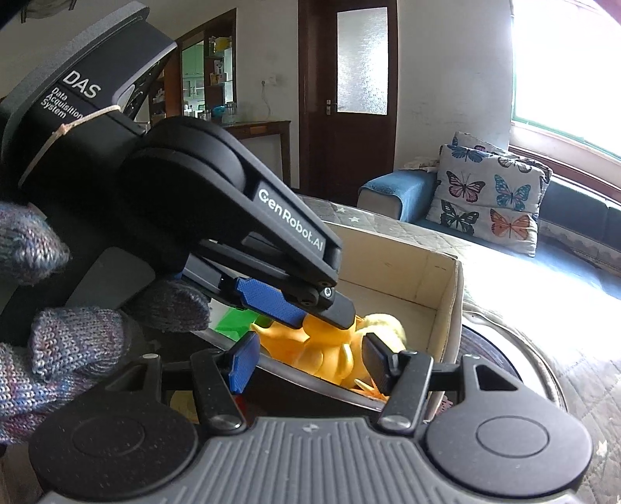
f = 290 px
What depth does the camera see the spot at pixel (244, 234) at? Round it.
4 inches
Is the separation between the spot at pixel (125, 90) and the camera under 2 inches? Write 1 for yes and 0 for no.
0
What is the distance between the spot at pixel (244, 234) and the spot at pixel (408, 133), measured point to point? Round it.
77 inches
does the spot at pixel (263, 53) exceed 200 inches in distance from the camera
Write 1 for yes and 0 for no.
0
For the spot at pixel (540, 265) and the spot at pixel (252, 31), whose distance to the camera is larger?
the spot at pixel (252, 31)
